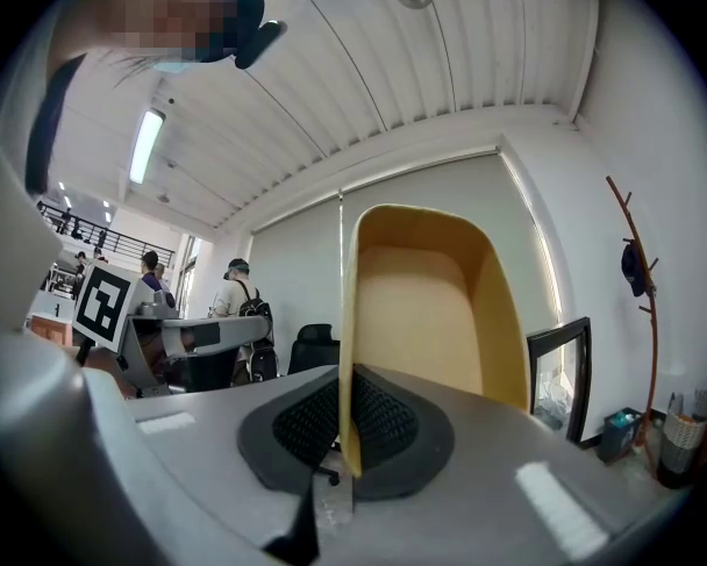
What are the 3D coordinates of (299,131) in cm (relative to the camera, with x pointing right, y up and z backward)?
(-53.4, 148.0, -136.2)

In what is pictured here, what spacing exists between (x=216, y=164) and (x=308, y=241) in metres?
1.528

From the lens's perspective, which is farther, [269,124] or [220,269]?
[220,269]

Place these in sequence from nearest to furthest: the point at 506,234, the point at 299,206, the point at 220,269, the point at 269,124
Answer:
the point at 506,234
the point at 269,124
the point at 299,206
the point at 220,269

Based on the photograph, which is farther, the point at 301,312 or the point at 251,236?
the point at 251,236

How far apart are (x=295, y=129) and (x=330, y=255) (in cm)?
131.8

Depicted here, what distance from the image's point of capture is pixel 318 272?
5.839 feet

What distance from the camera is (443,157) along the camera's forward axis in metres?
1.325

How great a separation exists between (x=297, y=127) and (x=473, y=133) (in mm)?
1635

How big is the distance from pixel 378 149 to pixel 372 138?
0.142m

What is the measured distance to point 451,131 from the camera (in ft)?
3.755

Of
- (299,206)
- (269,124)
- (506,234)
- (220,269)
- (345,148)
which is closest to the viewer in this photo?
(506,234)

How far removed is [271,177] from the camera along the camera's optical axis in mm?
1906

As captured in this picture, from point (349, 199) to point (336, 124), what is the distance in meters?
0.764

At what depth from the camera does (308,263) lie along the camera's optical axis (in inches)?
73.45

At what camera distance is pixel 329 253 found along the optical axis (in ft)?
5.764

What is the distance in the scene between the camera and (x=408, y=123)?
4.193 ft

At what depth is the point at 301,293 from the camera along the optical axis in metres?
1.828

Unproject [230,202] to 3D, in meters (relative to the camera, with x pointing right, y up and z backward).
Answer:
(-1.896, 1.230, -2.252)

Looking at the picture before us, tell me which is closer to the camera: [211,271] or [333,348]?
[333,348]

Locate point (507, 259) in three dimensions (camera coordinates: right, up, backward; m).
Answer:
(1.117, 0.164, -1.027)

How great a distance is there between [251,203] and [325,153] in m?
1.395

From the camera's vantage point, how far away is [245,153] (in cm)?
151.3
